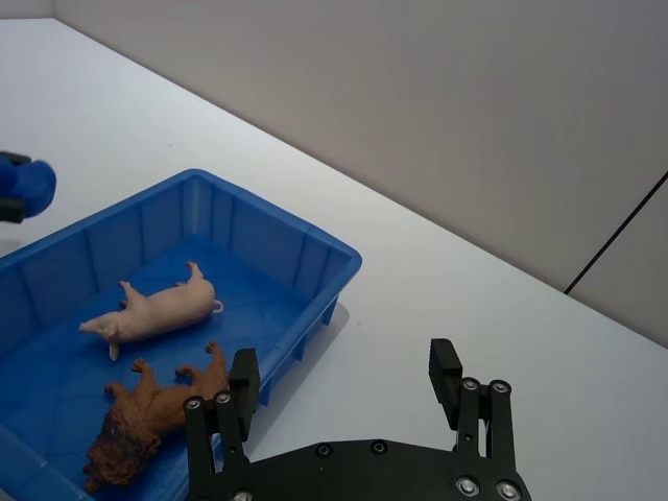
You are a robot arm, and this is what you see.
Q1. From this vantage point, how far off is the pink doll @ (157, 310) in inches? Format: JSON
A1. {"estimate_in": 11.7}

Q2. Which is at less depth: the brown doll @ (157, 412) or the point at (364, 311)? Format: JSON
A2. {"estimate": "brown doll @ (157, 412)"}

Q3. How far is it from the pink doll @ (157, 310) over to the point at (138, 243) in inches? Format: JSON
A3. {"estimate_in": 2.8}

